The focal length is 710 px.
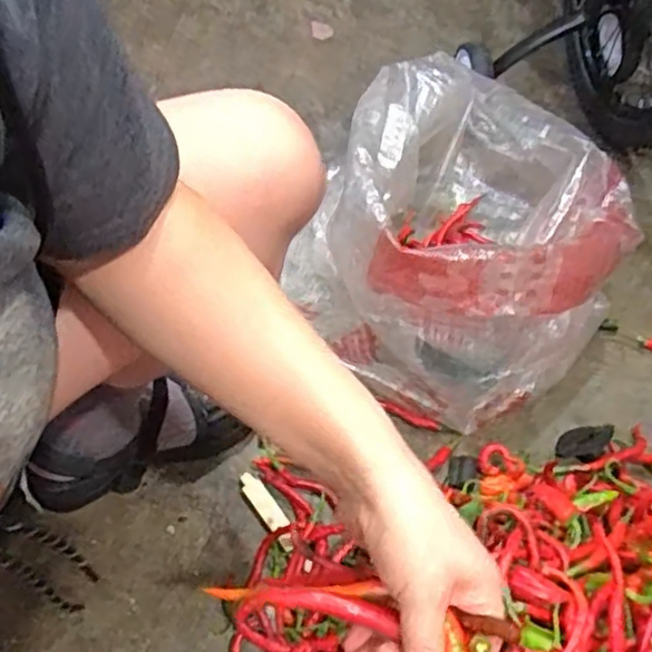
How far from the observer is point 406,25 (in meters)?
1.142

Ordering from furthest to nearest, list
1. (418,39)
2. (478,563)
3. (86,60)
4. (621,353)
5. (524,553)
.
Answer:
(418,39)
(621,353)
(524,553)
(478,563)
(86,60)

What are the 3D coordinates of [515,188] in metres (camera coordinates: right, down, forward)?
(0.253, -0.183, 0.947)

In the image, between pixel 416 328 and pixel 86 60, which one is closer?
pixel 86 60

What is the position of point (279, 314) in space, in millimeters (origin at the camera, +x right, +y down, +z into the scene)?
(-24, -6, 367)

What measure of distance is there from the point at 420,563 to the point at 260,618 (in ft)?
1.195

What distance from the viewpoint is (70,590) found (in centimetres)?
68.6

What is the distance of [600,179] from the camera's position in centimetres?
77.9

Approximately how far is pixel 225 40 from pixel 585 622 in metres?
0.956

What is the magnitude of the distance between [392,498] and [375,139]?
0.466 meters

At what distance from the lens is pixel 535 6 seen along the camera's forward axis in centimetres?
115.8

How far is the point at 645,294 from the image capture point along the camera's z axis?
90.3 cm

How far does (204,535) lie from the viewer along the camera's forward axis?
2.363ft

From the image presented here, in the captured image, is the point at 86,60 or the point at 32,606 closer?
the point at 86,60

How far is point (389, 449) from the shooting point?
0.360 metres

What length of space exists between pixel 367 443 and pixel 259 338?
0.076 m

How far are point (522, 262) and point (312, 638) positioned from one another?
0.391m

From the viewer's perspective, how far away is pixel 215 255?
36.1cm

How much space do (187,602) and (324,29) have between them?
0.868m

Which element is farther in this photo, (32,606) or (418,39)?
(418,39)

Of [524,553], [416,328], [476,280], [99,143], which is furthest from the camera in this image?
[416,328]

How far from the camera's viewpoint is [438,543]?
35.0 cm

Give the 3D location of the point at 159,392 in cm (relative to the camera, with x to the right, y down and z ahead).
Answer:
(-15.7, 6.3, 66.6)
